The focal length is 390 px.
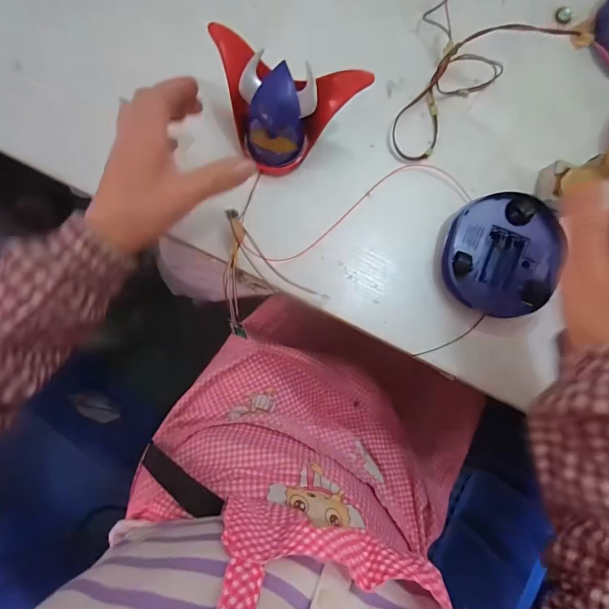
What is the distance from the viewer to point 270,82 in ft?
1.003

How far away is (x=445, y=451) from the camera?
1.714ft

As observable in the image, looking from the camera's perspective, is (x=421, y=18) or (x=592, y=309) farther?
(x=421, y=18)

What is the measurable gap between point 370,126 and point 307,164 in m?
0.071

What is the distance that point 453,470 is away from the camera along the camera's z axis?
1.753ft

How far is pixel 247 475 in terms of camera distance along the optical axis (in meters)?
0.376

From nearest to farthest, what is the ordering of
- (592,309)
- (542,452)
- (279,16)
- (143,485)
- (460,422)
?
(592,309), (542,452), (279,16), (143,485), (460,422)

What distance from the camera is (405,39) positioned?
1.263ft

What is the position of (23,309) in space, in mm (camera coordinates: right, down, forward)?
(-167, 3, 231)

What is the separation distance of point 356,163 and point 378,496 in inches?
14.45

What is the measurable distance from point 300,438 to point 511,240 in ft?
0.986

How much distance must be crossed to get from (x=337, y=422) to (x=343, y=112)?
390mm

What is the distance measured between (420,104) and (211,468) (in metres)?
0.420

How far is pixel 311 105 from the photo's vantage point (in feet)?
1.023

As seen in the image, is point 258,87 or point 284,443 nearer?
point 258,87

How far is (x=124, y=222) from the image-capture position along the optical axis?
0.832 feet

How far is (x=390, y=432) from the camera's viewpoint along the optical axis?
529mm

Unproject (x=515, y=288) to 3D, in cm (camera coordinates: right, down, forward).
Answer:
(19.5, -1.5, 35.8)

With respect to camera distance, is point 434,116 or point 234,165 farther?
point 434,116

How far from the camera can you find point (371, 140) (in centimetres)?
37.7

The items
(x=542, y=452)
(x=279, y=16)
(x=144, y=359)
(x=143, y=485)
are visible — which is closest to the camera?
(x=542, y=452)

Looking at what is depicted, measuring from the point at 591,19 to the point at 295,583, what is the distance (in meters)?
0.565

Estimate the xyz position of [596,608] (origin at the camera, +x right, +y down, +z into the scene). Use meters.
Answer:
(0.193, 0.201, 0.256)
